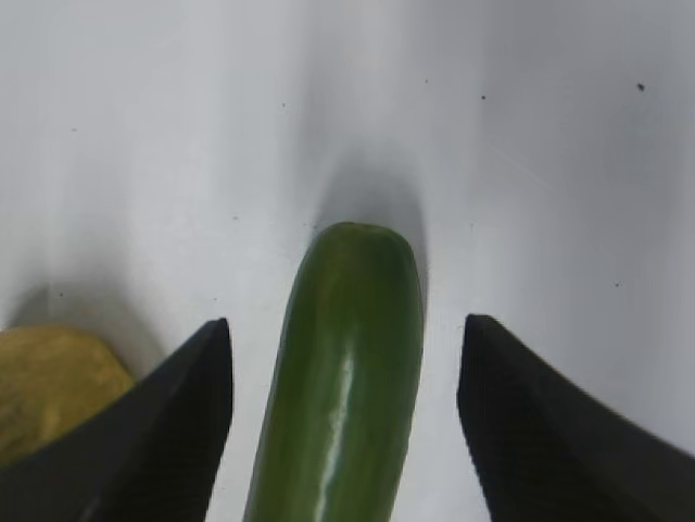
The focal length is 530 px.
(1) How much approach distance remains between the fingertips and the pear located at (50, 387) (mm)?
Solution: 29 mm
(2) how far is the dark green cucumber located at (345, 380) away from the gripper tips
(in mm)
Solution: 33 mm
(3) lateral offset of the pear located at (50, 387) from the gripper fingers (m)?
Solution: left by 0.086 m
